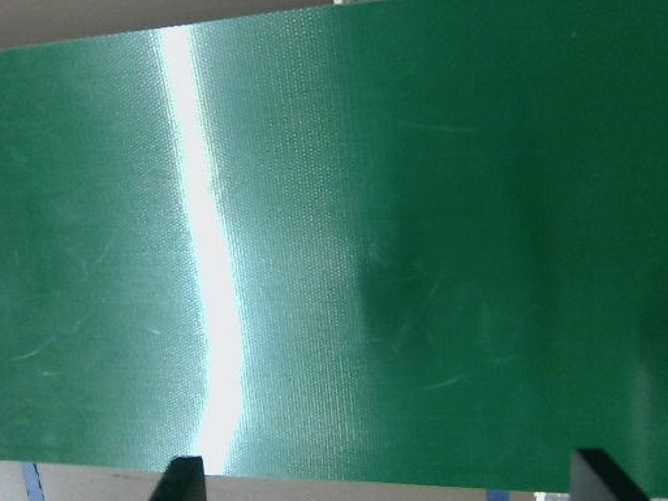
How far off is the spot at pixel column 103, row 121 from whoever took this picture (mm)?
188
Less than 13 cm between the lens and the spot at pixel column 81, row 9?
Nope
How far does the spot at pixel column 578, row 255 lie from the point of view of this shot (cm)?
16.6
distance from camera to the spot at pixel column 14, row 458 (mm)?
230
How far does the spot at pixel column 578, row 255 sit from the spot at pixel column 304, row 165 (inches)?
3.2
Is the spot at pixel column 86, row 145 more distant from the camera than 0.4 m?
Nope
